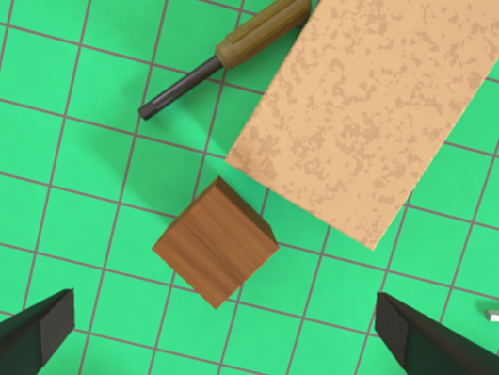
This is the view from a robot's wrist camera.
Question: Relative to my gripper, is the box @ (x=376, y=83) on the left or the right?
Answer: right

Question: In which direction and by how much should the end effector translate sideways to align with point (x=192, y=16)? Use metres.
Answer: left 0.021 metres

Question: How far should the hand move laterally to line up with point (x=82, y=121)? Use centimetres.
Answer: left 8.8 centimetres

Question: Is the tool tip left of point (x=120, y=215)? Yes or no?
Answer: no

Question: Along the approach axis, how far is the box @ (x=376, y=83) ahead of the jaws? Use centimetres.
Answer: 3.6 centimetres

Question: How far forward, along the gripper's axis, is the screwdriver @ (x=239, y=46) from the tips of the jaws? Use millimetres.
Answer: 75 millimetres

